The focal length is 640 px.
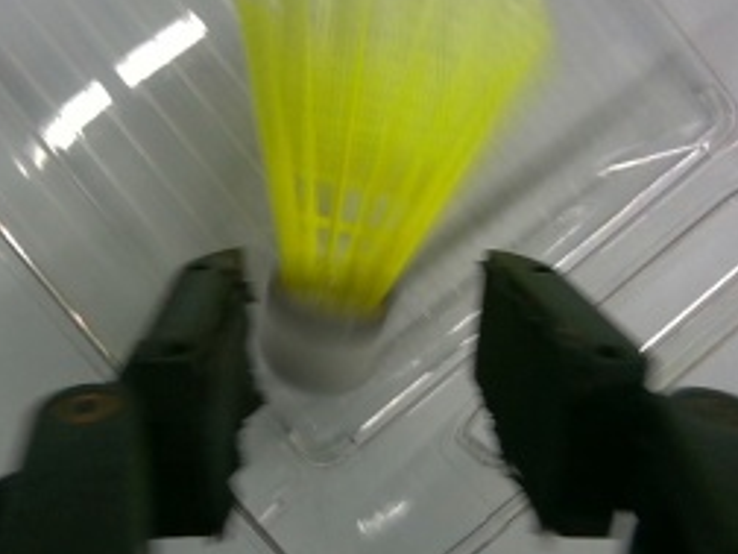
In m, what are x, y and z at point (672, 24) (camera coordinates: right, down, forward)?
(0.083, -0.070, 0.185)

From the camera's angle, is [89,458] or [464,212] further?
[464,212]

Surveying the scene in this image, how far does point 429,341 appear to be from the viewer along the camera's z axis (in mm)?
176

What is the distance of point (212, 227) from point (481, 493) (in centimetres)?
10.4

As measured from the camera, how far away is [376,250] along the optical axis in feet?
0.446

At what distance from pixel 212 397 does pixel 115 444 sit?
1.6cm

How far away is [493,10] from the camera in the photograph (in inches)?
6.91

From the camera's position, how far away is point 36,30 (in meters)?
0.158

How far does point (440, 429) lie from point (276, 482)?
47 mm

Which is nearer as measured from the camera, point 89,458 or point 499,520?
point 89,458

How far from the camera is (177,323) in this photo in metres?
0.084

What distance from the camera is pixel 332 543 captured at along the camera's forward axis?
0.174 meters

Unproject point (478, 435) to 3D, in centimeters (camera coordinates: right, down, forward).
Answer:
(3.0, 4.4, 17.9)

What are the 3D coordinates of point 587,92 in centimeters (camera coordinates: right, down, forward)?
(5.9, -5.1, 18.1)

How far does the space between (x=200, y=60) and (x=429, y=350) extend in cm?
9.9

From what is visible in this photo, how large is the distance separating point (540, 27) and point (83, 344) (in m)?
0.150

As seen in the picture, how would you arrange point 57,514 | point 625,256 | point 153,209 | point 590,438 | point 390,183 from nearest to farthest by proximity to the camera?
point 57,514, point 590,438, point 390,183, point 153,209, point 625,256

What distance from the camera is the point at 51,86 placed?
0.159m

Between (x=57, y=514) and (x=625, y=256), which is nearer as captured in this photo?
(x=57, y=514)

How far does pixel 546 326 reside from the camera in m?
0.084

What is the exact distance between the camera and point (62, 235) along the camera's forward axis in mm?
161

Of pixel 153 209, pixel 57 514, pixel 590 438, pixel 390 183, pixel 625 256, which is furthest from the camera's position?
pixel 625 256

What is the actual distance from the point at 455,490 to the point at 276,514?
0.050 meters
